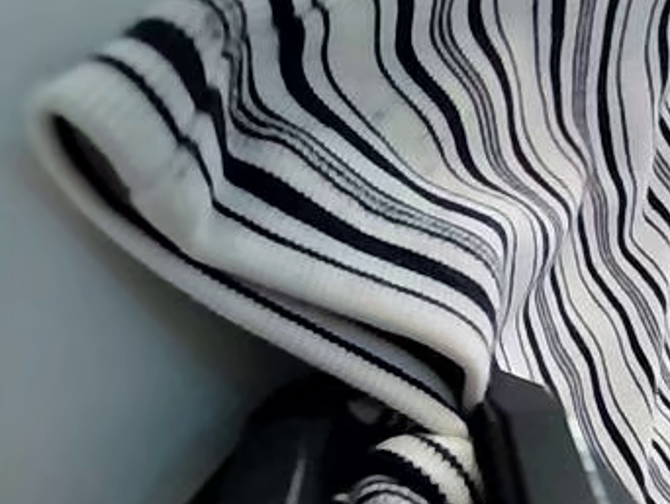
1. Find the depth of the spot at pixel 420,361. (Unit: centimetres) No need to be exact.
7
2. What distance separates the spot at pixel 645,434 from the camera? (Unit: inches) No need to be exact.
6
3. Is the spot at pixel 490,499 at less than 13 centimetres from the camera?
yes
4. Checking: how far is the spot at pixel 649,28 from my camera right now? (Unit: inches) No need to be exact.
5
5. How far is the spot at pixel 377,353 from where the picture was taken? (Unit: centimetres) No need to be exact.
7
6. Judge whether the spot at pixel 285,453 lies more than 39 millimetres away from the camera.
yes
